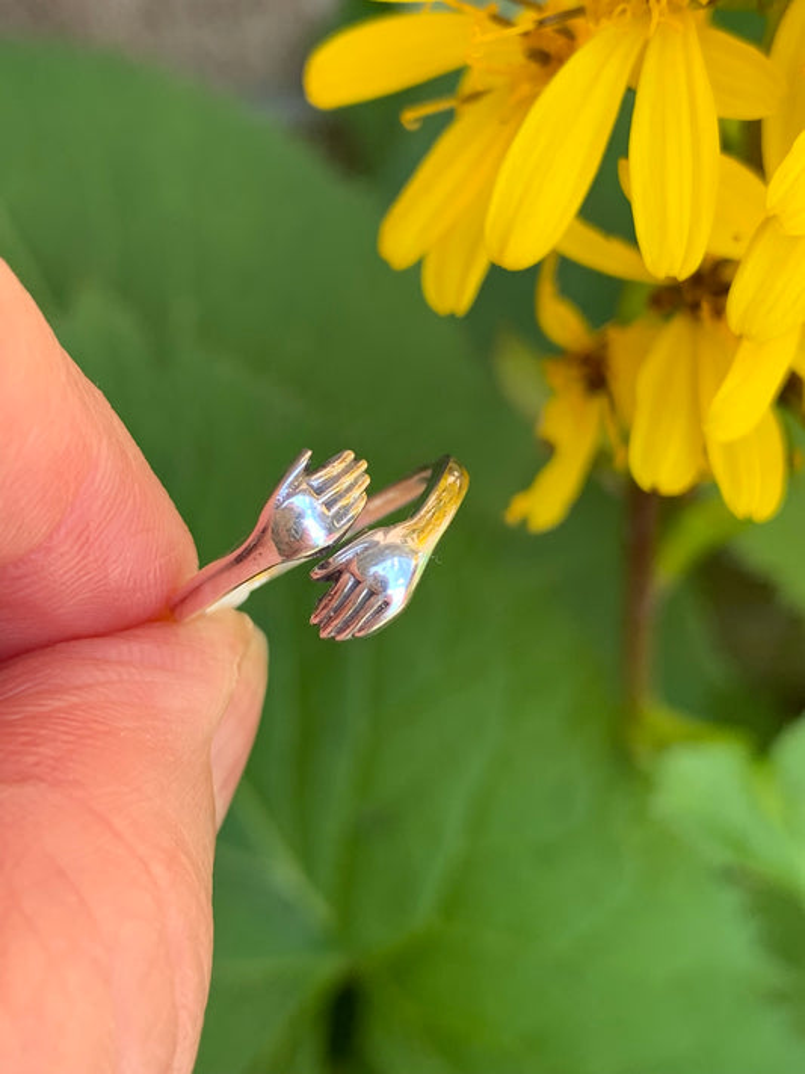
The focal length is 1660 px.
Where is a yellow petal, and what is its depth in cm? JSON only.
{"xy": [674, 150], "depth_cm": 13.9}
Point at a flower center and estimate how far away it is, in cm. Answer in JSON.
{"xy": [698, 292], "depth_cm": 15.3}
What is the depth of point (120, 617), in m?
0.171
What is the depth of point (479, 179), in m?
0.153
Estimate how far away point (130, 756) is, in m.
0.150
